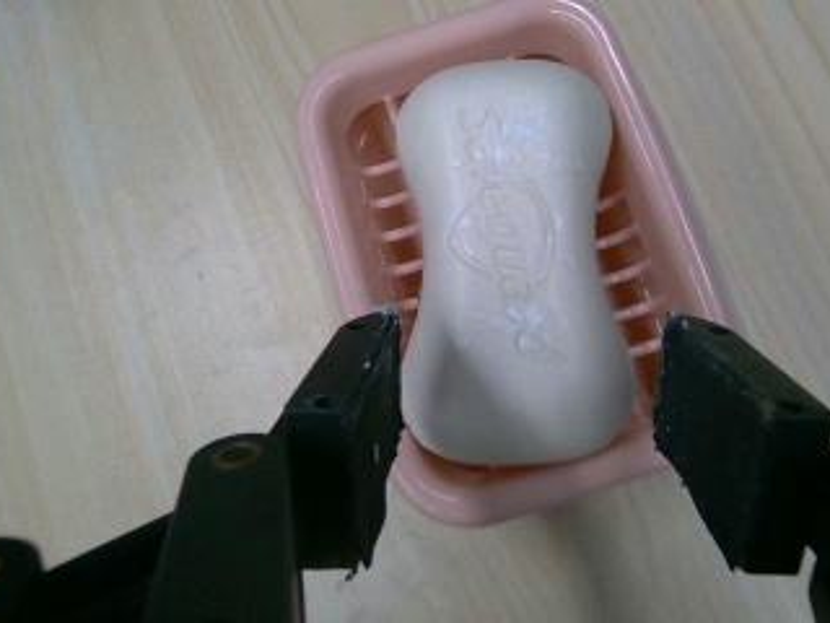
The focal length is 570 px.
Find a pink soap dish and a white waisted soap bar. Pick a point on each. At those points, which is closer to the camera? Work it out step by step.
Pink soap dish: at (654, 268), depth ≈ 14.1 cm
White waisted soap bar: at (517, 382), depth ≈ 11.3 cm
Comparison: 11.3 < 14.1
Answer: white waisted soap bar
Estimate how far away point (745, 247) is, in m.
0.164
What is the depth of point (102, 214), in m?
0.178
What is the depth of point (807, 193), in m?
0.165
